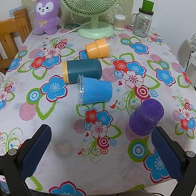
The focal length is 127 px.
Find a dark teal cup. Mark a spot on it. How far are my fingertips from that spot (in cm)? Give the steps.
Where the fingertips would meet: pixel (99, 122), depth ≈ 13.1 cm
Dark teal cup: pixel (82, 70), depth ≈ 34.0 cm
Forward = object depth - fingertip depth = 34.0 - 13.1 = 20.9 cm
Right of the fingertips ≈ -5.0 cm
Down from the fingertips ≈ -8.8 cm
Straight-line distance = √(forward² + right² + down²) = √(20.9² + (-5.0)² + (-8.8)²) = 23.2 cm
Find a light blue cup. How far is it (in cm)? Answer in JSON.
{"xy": [95, 89], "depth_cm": 29.1}
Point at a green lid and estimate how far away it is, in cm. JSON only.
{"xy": [147, 6], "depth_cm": 44.8}
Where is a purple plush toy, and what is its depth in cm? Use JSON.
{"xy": [47, 13], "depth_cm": 47.1}
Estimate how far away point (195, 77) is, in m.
1.113
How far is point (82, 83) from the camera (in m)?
0.283
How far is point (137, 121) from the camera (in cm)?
25.6
